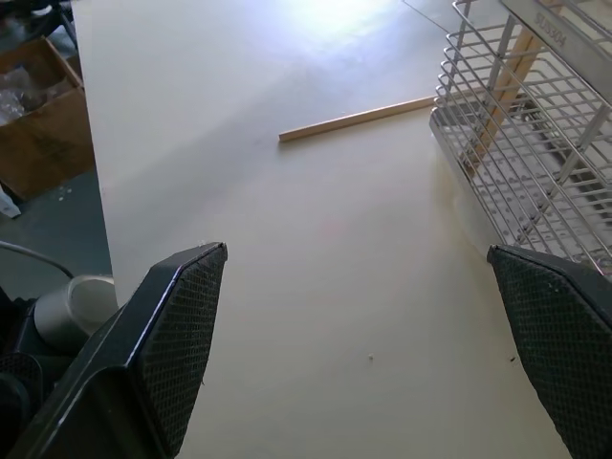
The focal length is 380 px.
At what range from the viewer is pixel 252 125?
0.35m

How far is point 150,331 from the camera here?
0.197ft

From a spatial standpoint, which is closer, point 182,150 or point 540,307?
point 540,307

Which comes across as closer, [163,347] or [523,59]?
[163,347]

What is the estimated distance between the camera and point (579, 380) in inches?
2.62

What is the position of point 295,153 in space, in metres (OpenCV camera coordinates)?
(-0.006, -0.065, 0.327)

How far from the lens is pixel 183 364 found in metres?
0.07

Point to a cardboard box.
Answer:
[37, 123]

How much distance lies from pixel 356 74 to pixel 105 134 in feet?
0.86

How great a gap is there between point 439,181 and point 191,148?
0.22m

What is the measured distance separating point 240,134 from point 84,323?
251 mm

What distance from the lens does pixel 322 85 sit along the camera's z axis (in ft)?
1.26

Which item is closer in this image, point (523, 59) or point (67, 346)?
point (523, 59)

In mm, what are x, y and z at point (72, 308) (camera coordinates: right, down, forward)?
(-232, 80, 378)

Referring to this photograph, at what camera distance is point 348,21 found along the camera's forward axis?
458 mm

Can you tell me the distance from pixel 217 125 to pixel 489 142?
0.24 meters

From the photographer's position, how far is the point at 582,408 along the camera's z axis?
6.6cm

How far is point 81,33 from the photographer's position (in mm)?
506
